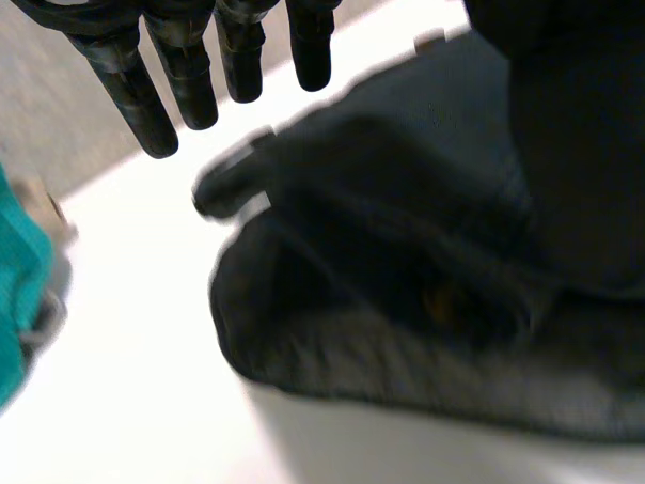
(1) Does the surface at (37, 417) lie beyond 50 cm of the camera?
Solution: no
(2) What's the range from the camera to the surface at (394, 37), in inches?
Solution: about 22.3 in
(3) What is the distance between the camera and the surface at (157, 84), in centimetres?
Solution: about 66.4 cm
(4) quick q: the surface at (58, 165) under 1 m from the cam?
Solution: yes
